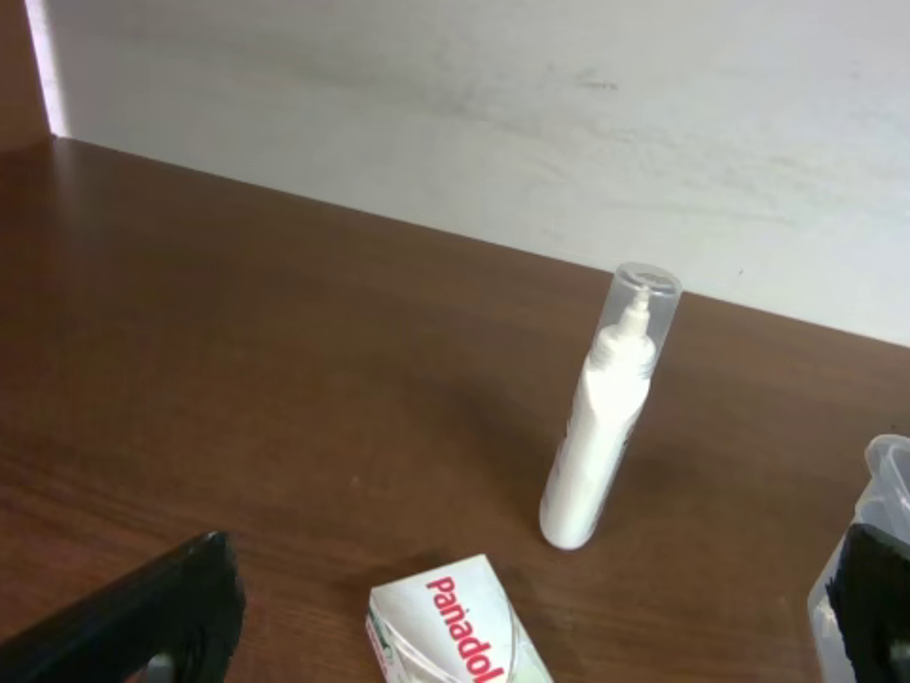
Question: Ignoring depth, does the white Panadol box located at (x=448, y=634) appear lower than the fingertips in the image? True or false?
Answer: True.

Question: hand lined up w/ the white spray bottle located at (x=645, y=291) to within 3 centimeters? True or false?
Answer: false

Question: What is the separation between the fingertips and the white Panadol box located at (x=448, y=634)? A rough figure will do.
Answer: That's about 16 centimeters.

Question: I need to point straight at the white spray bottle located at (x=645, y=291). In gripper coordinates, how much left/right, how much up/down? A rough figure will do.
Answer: It's 4 centimeters right and 2 centimeters down.

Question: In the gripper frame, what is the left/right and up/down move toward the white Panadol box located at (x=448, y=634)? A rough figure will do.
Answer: You'd move 4 centimeters left and 12 centimeters down.

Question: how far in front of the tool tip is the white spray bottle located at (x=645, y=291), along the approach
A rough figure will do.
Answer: About 17 centimeters.

